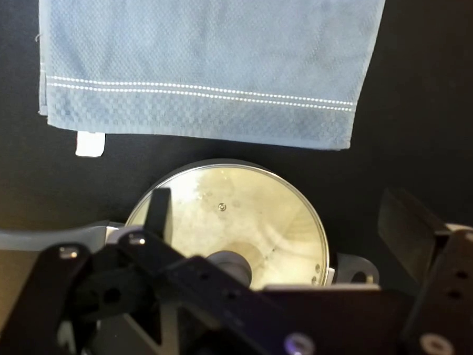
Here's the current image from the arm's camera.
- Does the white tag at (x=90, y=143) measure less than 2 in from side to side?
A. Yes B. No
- A
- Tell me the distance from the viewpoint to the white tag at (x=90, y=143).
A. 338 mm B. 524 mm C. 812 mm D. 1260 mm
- B
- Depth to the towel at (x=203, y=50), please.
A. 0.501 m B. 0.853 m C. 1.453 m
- A
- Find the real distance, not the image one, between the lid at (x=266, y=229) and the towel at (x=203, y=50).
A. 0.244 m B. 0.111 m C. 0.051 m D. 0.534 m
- A
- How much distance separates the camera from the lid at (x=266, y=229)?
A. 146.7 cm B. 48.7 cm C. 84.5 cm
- B
